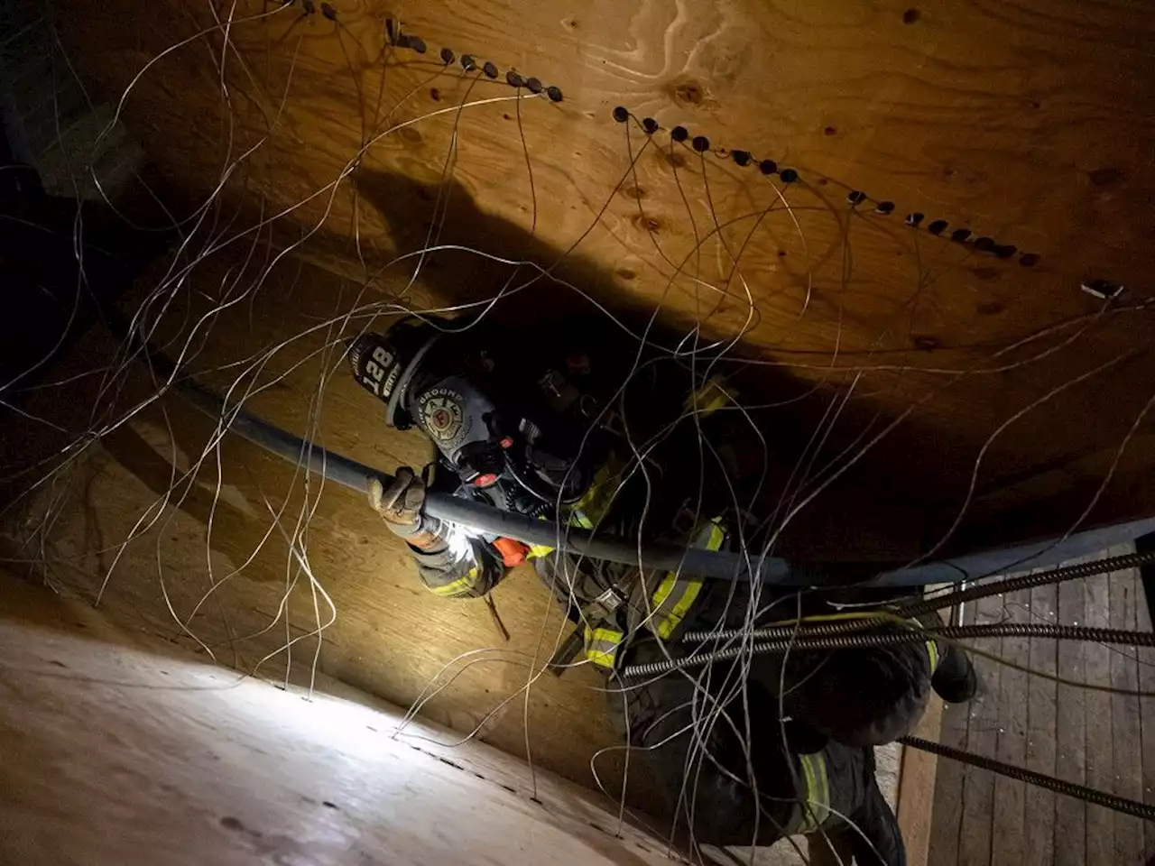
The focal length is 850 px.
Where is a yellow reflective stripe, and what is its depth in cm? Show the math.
Location: (683, 585)
Opposite edges: (657, 634), (718, 519)
Size in the image = √((718 - 657)² + (634 - 519)²) = 130 px
Physical size ≈ 25.0 cm
Depth = focal length · physical size / size in the image = 850 · 25.0 / 130 = 163.5 cm
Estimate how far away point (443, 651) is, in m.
1.945
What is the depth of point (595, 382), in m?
1.730
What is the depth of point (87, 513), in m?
1.989
